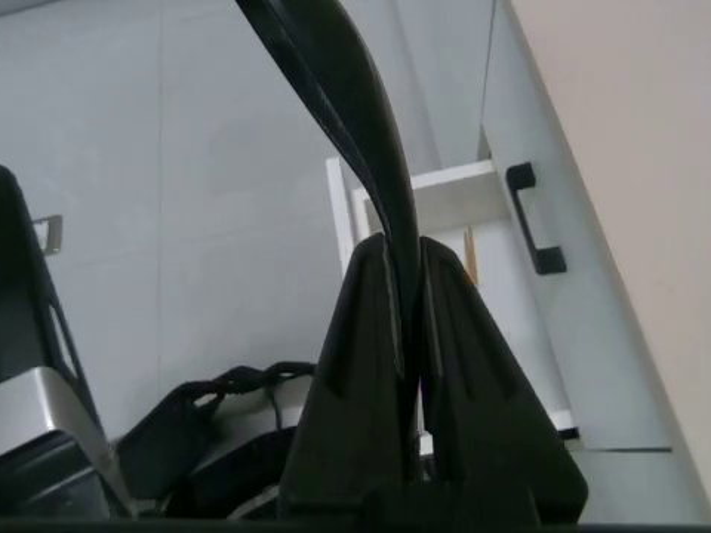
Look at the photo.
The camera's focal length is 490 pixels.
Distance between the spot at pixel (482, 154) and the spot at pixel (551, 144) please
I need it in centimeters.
Best guess: 28.2 centimeters.

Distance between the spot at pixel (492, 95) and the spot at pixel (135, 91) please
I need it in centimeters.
Best guess: 130.2 centimeters.

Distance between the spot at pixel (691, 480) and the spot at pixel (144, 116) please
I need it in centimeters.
Best guess: 151.1 centimeters.

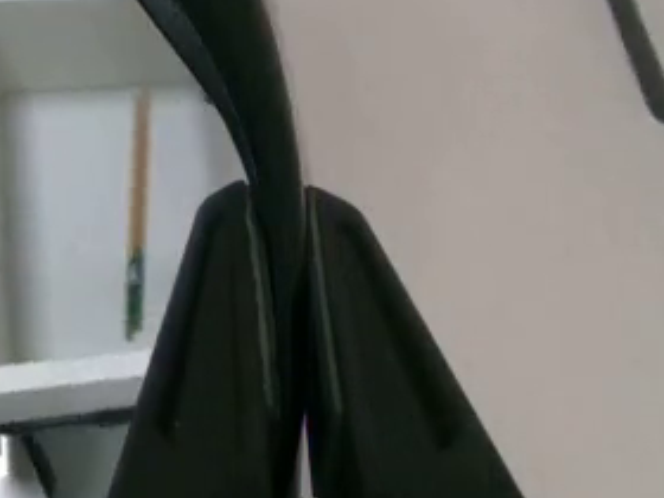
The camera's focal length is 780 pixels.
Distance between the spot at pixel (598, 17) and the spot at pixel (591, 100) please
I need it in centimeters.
Best guess: 4.7 centimeters.

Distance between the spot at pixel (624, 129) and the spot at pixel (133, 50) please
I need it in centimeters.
Best guess: 44.7 centimeters.

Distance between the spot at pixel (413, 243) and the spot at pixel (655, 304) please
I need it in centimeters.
Best guess: 10.4 centimeters.

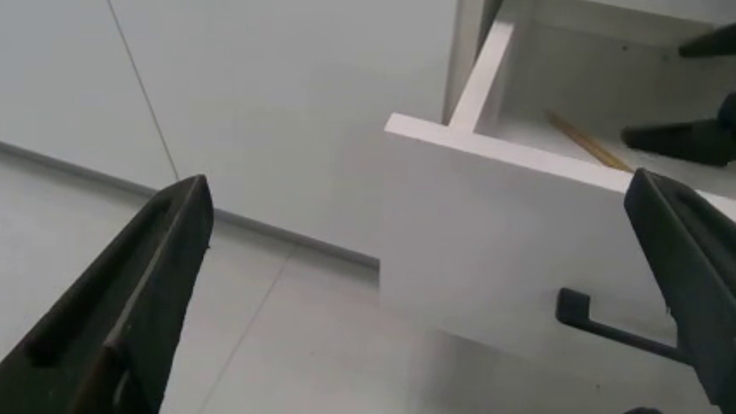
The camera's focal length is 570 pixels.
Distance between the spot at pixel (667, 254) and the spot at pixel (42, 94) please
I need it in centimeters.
Best guess: 82.7 centimeters.

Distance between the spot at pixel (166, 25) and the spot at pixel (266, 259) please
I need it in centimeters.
Best guess: 39.4 centimeters.

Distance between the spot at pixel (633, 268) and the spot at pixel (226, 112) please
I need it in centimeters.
Best guess: 48.0 centimeters.

